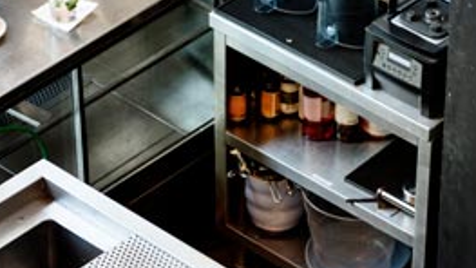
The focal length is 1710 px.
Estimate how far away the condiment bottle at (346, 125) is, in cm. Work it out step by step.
Endpoints: (344, 105), (344, 142)
Physical size ≈ 11.5 cm
Size in the image = 142 - 105 = 37 px
Depth = focal length * physical size / size in the image = 1710 * 11.5 / 37 = 531.5 cm
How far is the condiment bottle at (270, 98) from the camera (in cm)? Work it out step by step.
Endpoints: (269, 74), (268, 123)
Physical size ≈ 15.4 cm
Size in the image = sqrt((269 - 268)^2 + (123 - 74)^2) = 49 px
Depth = focal length * physical size / size in the image = 1710 * 15.4 / 49 = 537.4 cm
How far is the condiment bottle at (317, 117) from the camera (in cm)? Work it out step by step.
Endpoints: (313, 91), (313, 140)
Physical size ≈ 15.3 cm
Size in the image = 140 - 91 = 49 px
Depth = focal length * physical size / size in the image = 1710 * 15.3 / 49 = 533.9 cm
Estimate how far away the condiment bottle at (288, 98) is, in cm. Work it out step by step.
Endpoints: (288, 79), (288, 117)
Physical size ≈ 11.9 cm
Size in the image = 117 - 79 = 38 px
Depth = focal length * physical size / size in the image = 1710 * 11.9 / 38 = 535.5 cm
